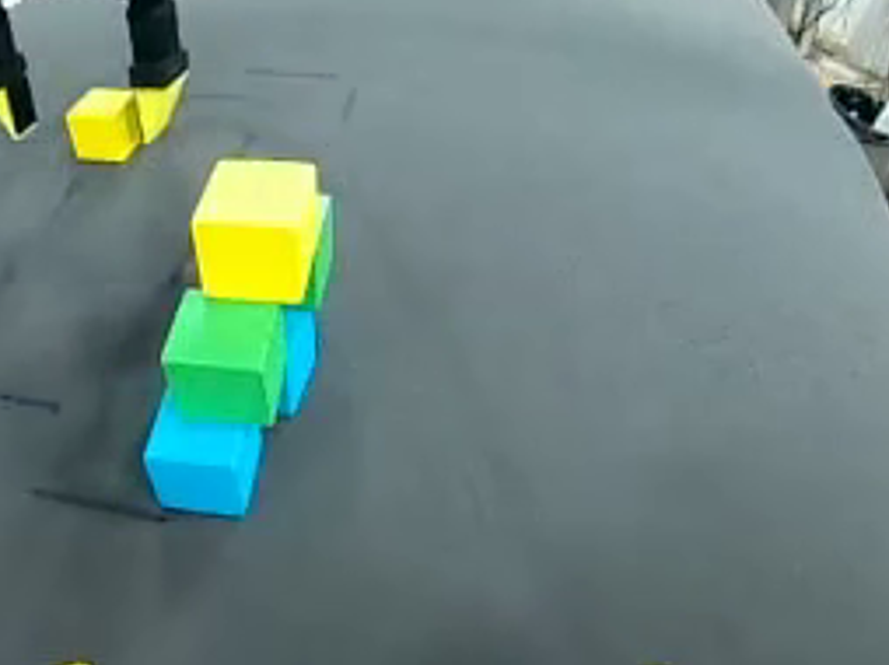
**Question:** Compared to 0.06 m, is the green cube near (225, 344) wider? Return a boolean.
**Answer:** False

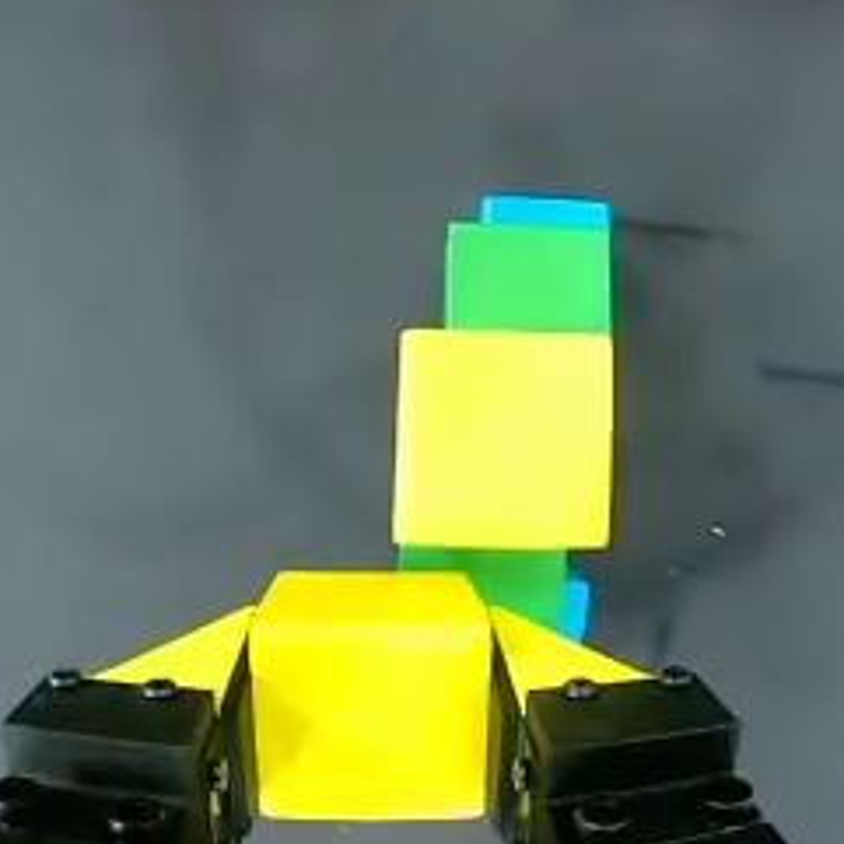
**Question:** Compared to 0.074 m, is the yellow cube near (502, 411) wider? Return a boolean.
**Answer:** False

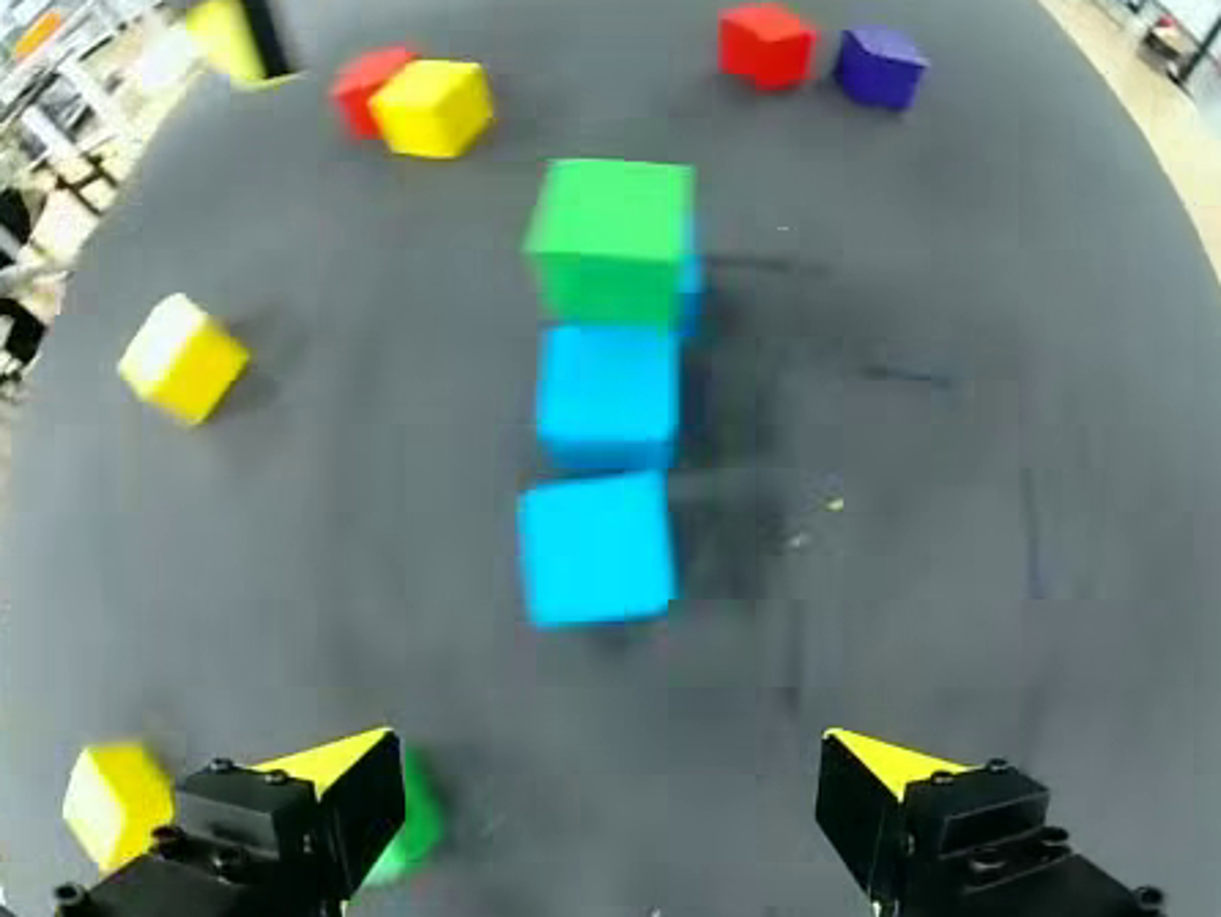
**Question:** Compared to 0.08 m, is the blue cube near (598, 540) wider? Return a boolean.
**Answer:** False

